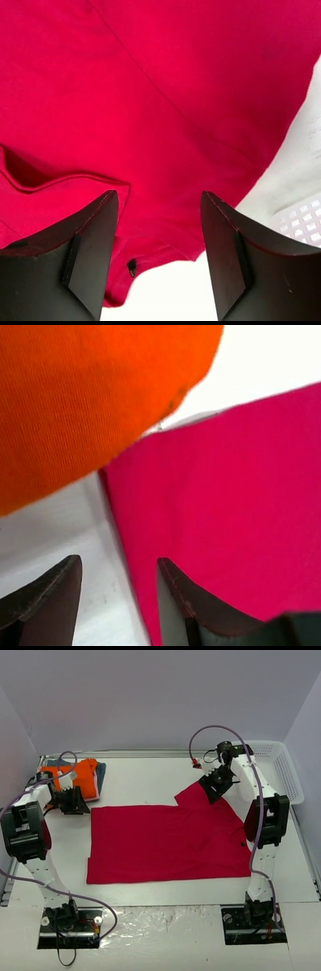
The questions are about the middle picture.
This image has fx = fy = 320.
Input: What is the fingertip distance to the orange cloth at (19, 414)? Reply in plain English.
Output: Distance is 9.2 centimetres.
